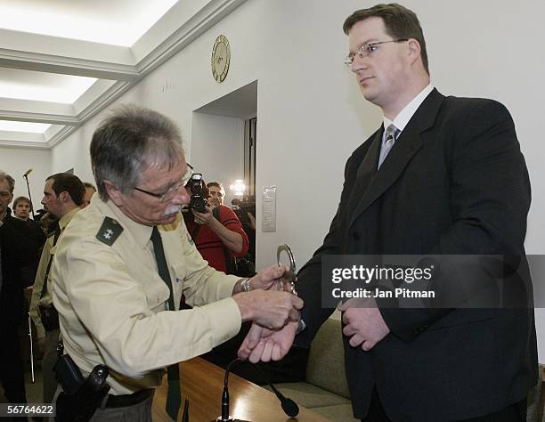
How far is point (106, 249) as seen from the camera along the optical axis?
1335 mm

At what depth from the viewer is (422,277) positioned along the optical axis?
128 cm

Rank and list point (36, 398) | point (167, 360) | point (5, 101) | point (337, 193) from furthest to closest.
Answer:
point (5, 101)
point (36, 398)
point (337, 193)
point (167, 360)

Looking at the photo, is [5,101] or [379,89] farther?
[5,101]

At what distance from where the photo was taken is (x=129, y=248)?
1.44 meters

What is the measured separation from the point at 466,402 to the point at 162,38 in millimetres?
6098

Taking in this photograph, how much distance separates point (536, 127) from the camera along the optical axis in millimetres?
2348

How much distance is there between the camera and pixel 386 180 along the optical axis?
1.42 meters

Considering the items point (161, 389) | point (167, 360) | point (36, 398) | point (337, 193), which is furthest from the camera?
point (36, 398)

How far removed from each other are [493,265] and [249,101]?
181 inches

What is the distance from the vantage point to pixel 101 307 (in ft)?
3.98

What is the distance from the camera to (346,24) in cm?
173

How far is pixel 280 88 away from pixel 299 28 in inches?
19.8

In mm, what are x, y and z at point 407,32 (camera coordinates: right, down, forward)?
(401, -530, 1598)

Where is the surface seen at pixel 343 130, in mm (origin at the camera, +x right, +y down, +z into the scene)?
(483, -550, 3674)

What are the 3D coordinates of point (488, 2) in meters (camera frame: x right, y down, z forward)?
(1.04, -1.00, 2.59)

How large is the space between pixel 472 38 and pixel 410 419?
203cm

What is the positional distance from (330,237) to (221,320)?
2.06 feet

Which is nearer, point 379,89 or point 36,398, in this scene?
point 379,89

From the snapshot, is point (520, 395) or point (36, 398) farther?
point (36, 398)

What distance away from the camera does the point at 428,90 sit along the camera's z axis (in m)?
1.57

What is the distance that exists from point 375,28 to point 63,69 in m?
6.70

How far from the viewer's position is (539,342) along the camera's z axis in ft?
7.88
